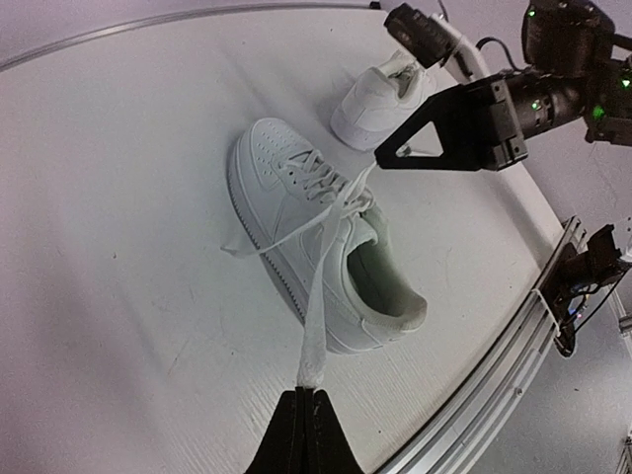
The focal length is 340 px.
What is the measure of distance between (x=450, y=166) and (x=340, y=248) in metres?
0.109

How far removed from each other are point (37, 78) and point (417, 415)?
2.203ft

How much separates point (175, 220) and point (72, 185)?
13.1 centimetres

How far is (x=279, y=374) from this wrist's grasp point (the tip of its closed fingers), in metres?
0.231

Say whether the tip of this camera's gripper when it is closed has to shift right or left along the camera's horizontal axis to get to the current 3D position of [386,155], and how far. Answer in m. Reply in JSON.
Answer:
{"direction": "right", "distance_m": 0.060}

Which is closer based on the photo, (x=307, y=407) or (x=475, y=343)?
(x=307, y=407)

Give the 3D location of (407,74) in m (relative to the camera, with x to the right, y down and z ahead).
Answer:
(0.146, -0.229, 0.442)

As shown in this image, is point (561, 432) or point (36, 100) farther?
point (561, 432)

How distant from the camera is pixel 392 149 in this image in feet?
0.801

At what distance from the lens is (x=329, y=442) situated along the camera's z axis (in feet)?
0.210

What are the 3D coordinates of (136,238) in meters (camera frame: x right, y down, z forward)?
(-0.174, 0.008, 0.313)

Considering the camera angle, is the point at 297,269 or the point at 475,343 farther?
the point at 475,343

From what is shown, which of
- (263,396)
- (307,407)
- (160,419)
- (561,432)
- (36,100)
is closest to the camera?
(307,407)

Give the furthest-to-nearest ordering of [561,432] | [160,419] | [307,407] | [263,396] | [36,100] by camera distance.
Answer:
[561,432] → [36,100] → [263,396] → [160,419] → [307,407]

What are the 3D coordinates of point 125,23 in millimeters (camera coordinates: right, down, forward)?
(-315, -361, 447)

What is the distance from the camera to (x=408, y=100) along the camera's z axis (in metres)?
0.413

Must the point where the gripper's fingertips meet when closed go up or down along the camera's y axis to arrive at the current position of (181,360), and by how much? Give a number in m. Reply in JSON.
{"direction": "down", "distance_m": 0.069}

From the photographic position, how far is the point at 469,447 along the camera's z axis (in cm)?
31.8

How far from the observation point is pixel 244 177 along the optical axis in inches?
13.69

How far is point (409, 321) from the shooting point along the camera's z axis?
0.814ft

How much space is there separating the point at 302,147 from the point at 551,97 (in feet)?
0.810

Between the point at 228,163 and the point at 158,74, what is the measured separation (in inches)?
7.32

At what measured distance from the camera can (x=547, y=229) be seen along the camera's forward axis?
0.575m

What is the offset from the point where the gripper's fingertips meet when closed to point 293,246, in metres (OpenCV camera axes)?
(-0.013, -0.038, 0.211)

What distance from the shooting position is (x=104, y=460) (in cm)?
21.4

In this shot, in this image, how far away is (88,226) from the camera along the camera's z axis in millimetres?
298

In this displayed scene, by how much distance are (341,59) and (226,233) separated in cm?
40.3
